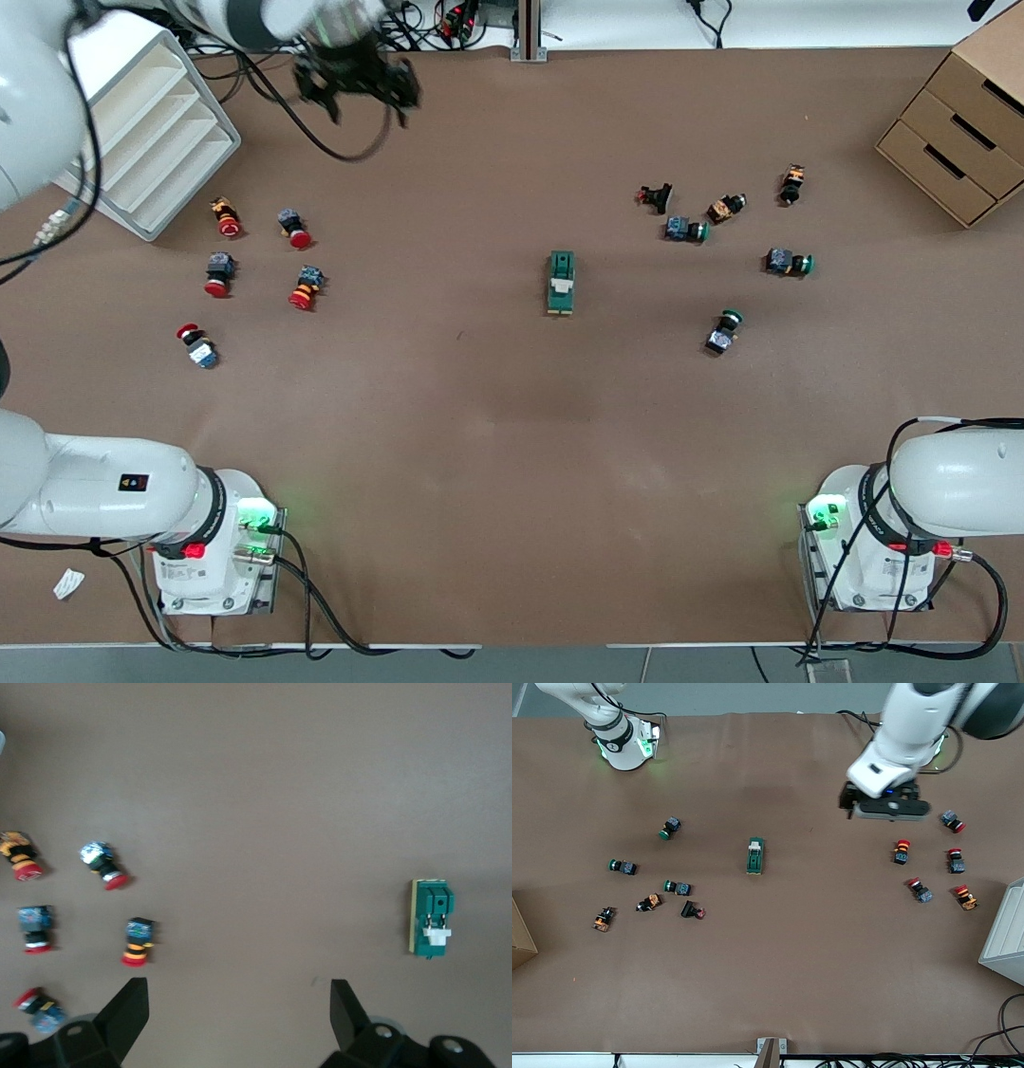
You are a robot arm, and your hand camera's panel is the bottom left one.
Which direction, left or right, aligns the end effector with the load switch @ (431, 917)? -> The load switch @ (431, 917)? right.
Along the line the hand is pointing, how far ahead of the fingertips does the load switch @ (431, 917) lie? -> 31.3 centimetres ahead.
